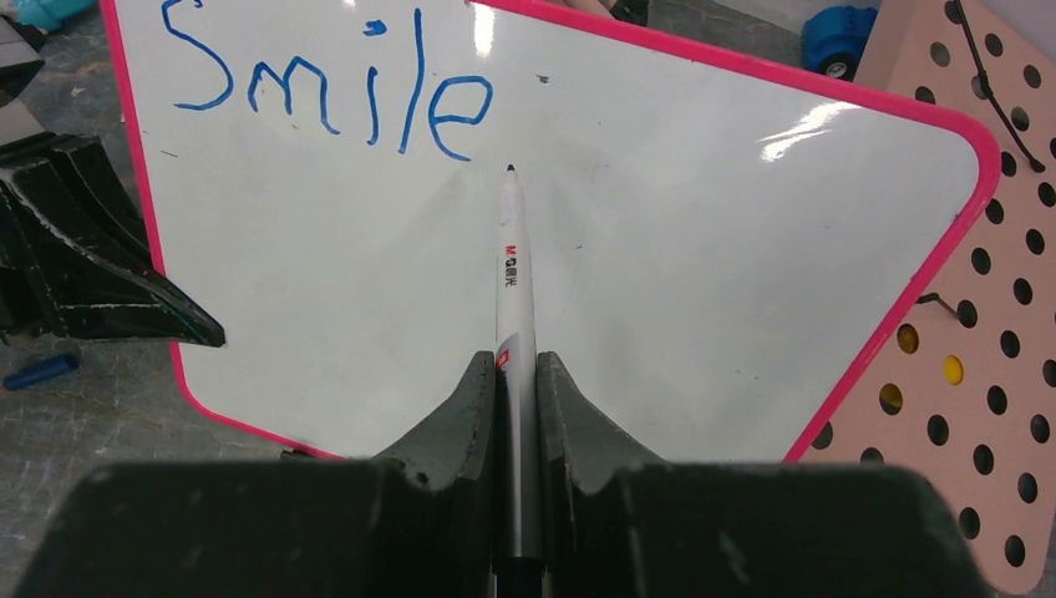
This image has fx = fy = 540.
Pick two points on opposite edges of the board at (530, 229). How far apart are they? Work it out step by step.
Actual span ≈ 35.9 cm
Endpoints: (148, 224), (961, 235)
Span in pixels = √((961 - 148)² + (235 - 224)²) = 813 px
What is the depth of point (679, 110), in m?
0.190
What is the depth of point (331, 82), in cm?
21.6
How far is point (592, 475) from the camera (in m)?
0.069
